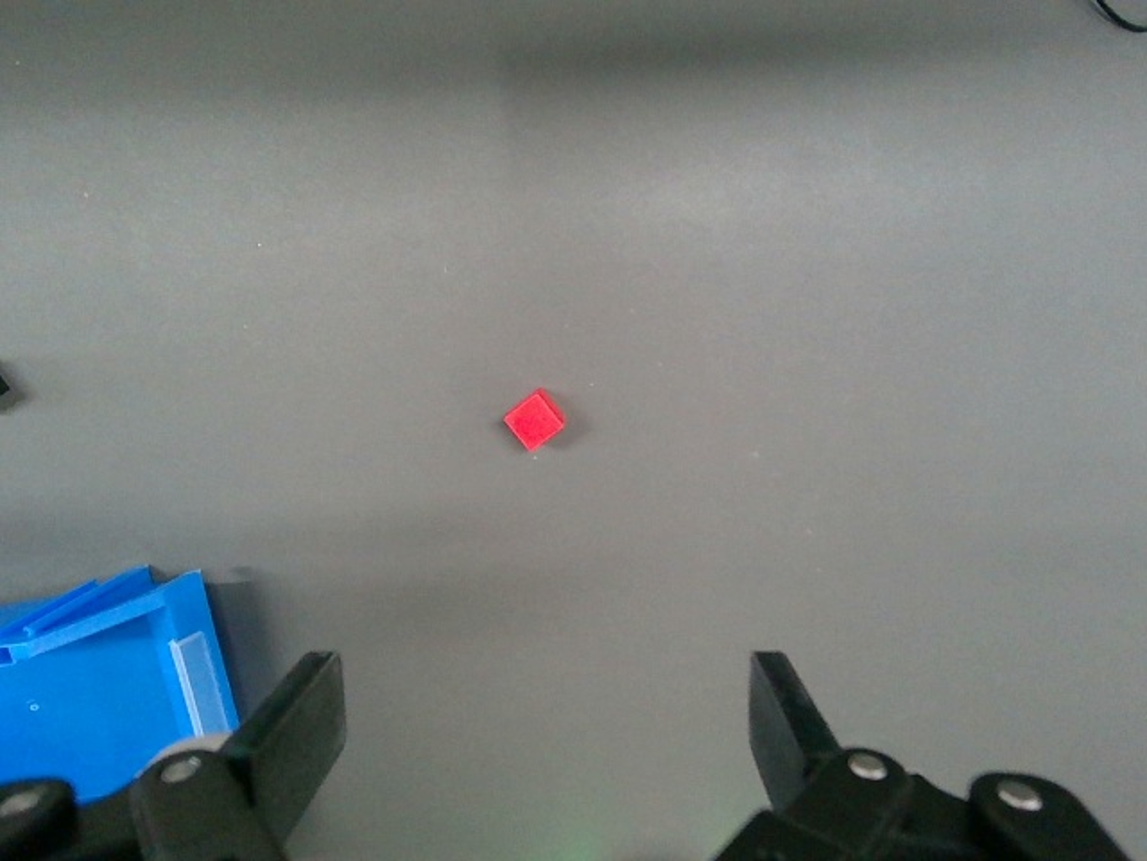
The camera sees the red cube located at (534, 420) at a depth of 57 centimetres.
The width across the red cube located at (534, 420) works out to 4 centimetres.
